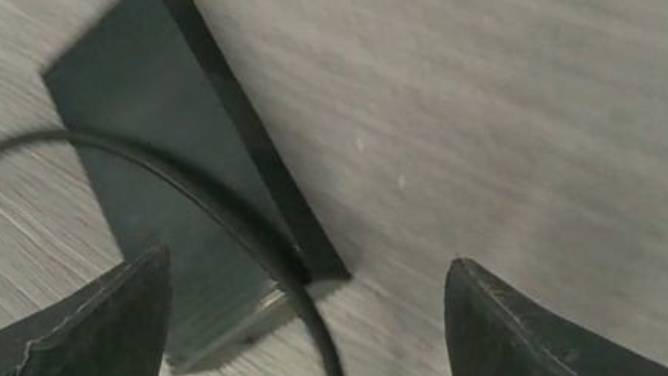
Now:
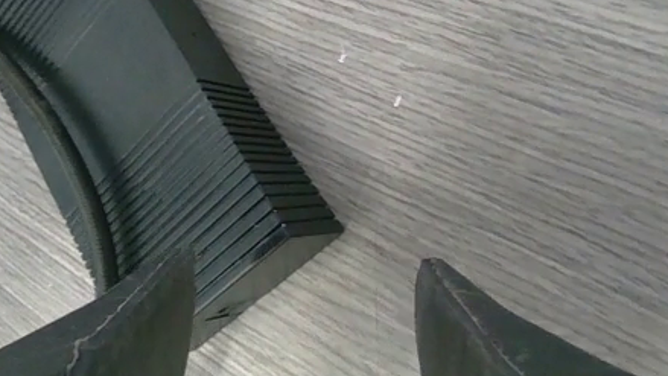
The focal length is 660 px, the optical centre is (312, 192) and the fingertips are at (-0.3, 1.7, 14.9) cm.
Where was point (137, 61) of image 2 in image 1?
[199, 132]
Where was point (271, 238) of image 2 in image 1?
[292, 280]
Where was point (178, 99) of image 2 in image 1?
[231, 165]
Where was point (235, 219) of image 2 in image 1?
[264, 262]
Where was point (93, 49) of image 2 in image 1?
[161, 117]
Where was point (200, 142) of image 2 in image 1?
[245, 199]
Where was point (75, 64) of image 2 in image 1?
[144, 130]
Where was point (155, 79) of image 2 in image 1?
[213, 148]
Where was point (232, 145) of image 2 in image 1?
[270, 201]
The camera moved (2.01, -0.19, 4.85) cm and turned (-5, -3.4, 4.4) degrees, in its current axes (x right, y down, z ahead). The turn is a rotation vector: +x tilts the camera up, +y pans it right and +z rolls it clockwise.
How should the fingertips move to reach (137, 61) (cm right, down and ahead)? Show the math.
Same point in image 1: (199, 132)
Lens distortion: small
With the camera's turn undone = (199, 132) rotated by (5, 3.4, -4.4) degrees = (231, 82)
Disparity in x = 231 − 137 = 94 px
Pixels from centre = 231 − 312 = -81 px
Depth = (focal length × move right − pixels from centre × move ahead) ÷ disparity = (660 × 2.01 − (-81) × 4.85) ÷ 94 = (1326.6 − (-392.85)) ÷ 94 = 1719.45 ÷ 94 = 18.3 cm
Right of the camera = (x − centre x) × depth ÷ focal length = (137 − 312) × 18.3 ÷ 660 = -4.9 cm
Down from the camera = (y − centre y) × depth ÷ focal length = (61 − 192) × 18.3 ÷ 660 = -3.6 cm
Offset = (right, down, depth) − fingertips = (-4.9, -3.6, 18.3) − (-0.3, 1.7, 14.9) = (-4.6, -5.3, 3.4) cm
Would the fingertips close on that exact spot? no
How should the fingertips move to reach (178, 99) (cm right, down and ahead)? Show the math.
Same point in image 1: (231, 165)
Lens distortion: small
With the camera's turn undone = (231, 165) rotated by (5, 3.4, -4.4) degrees = (266, 112)
Disparity in x = 266 − 178 = 88 px
Pixels from centre = 266 − 312 = -46 px
Depth = (focal length × move right − pixels from centre × move ahead) ÷ disparity = (660 × 2.01 − (-46) × 4.85) ÷ 88 = (1326.6 − (-223.1)) ÷ 88 = 1549.7 ÷ 88 = 17.6 cm
Right of the camera = (x − centre x) × depth ÷ focal length = (178 − 312) × 17.6 ÷ 660 = -3.6 cm
Down from the camera = (y − centre y) × depth ÷ focal length = (99 − 192) × 17.6 ÷ 660 = -2.5 cm
Offset = (right, down, depth) − fingertips = (-3.6, -2.5, 17.6) − (-0.3, 1.7, 14.9) = (-3.3, -4.2, 2.7) cm
Would the fingertips close on that exact spot? no
